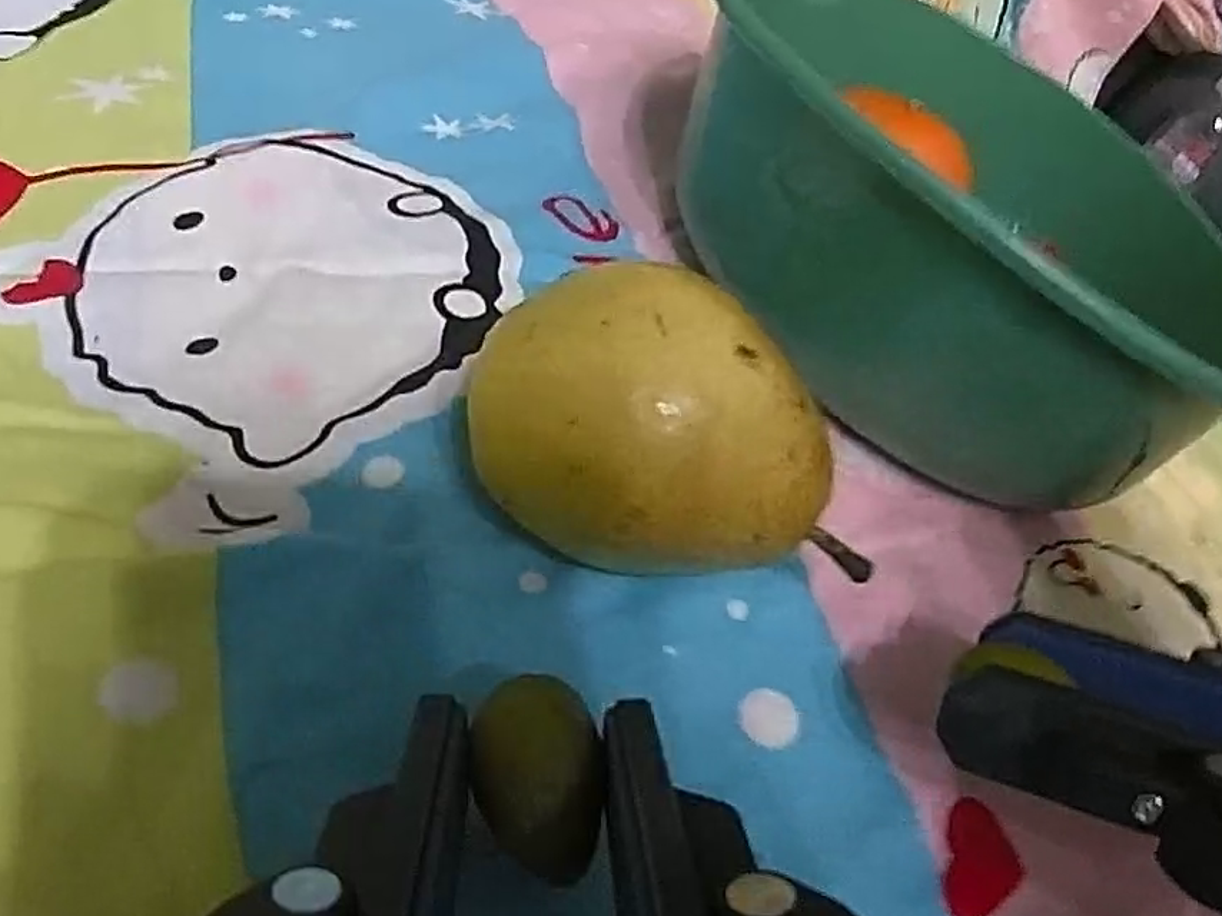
Should a planner that only sees the right half of the picture be able to grasp the orange at pixel x=927, y=133?
yes

When the wrist drifts right in the image from above the yellow fruit at pixel x=641, y=425, is it going away from or toward the orange at pixel x=927, y=133?
toward

Should a centred tool travel towards or away from the left side of the frame to grab the green bowl at pixel x=1023, y=372?
away from

Is a small leftward camera yaw a good way to centre the green bowl at pixel x=1023, y=372?
no

If objects were handed over in order from the top of the image to the bottom, which of the orange at pixel x=927, y=133 or the yellow fruit at pixel x=641, y=425 would be handed over first?
the orange

